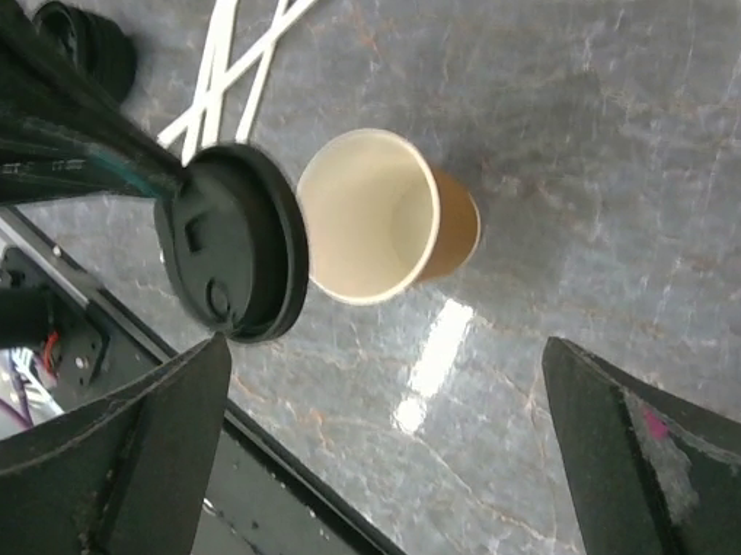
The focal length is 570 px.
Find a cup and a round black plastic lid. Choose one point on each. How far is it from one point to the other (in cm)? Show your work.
Cup: at (390, 223), depth ~ 38.3 cm
Round black plastic lid: at (232, 230), depth ~ 22.6 cm
Offset in the image plane ~ 6.4 cm
Depth offset = 38.3 - 22.6 = 15.7 cm
Distance = sqrt(offset in the image plane**2 + depth offset**2) = sqrt(6.4**2 + 15.7**2) = 17.0 cm
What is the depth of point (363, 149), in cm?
30.0
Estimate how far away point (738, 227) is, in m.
0.288
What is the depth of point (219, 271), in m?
0.237
